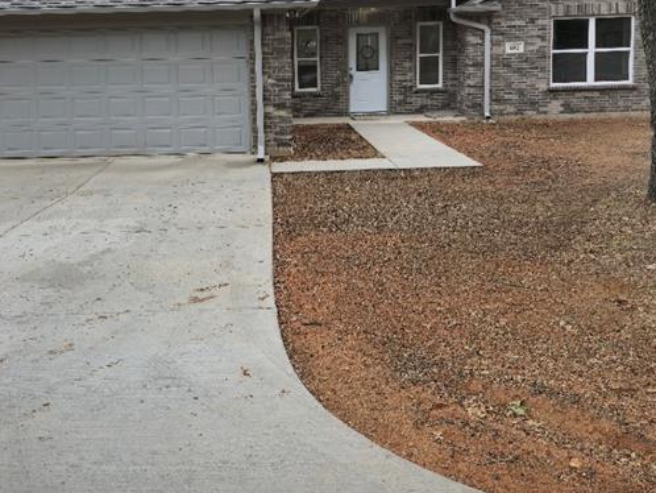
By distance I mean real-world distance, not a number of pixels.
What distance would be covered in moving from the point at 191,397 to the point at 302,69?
13451 mm

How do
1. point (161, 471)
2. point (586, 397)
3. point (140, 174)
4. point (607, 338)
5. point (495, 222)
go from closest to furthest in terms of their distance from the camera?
point (161, 471), point (586, 397), point (607, 338), point (495, 222), point (140, 174)

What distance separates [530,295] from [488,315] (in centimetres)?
54

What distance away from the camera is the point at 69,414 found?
3772 millimetres

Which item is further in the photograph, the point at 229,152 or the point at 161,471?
the point at 229,152

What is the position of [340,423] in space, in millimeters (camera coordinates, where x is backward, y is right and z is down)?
(-3761, 44, 830)

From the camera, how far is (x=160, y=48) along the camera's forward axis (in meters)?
11.7

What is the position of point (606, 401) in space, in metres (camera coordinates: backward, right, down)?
(-4.01, 1.36, 0.74)

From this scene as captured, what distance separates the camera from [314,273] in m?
6.13

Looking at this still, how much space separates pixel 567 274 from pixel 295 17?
11497mm

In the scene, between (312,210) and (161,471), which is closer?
(161,471)

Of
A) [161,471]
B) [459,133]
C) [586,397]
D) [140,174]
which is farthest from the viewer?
[459,133]

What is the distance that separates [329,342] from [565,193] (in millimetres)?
5168

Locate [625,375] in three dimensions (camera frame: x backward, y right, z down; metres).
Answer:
(-4.30, 1.56, 0.66)

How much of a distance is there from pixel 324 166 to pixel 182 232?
4.00 m

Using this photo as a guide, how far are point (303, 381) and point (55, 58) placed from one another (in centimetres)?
949

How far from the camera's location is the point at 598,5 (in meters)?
15.7

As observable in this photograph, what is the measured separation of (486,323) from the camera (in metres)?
5.03

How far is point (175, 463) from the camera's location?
11.1 feet

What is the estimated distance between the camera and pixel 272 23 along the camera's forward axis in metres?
11.8

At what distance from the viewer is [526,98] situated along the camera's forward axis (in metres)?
16.1

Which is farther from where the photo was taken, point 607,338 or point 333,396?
point 607,338

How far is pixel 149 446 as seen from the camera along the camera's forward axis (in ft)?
11.5
